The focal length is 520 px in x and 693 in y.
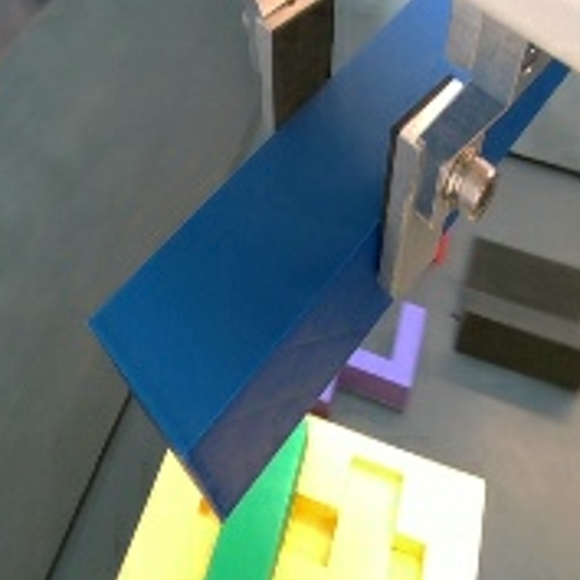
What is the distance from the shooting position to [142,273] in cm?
13.4

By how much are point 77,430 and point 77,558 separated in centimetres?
7.4

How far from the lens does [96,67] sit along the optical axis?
1.598ft

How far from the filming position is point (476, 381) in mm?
466

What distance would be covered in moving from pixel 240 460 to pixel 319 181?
0.063 metres

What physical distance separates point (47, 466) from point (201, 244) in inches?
12.86

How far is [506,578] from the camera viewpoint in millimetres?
383

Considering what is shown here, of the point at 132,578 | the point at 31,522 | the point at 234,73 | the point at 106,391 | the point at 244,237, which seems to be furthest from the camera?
the point at 234,73

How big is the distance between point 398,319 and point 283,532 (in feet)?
0.715

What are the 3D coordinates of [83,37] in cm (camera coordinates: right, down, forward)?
(-18.9, -17.4, 48.2)

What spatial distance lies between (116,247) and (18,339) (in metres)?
0.106

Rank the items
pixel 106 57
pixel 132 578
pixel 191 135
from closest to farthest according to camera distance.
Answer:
pixel 132 578 < pixel 106 57 < pixel 191 135

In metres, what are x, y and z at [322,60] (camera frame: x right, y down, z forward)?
(0.010, -0.053, 0.159)

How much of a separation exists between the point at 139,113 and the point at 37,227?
0.463 feet

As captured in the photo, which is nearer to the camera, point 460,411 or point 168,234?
point 460,411

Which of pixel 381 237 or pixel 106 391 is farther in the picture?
pixel 106 391

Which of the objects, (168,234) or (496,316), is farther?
(168,234)

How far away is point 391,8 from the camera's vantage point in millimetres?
627

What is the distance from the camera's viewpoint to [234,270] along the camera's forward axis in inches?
5.36

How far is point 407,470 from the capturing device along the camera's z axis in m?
0.370

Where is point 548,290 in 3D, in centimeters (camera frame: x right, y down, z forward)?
(25.4, 0.0, 48.9)

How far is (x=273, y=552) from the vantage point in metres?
0.320

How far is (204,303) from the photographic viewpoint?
0.132m
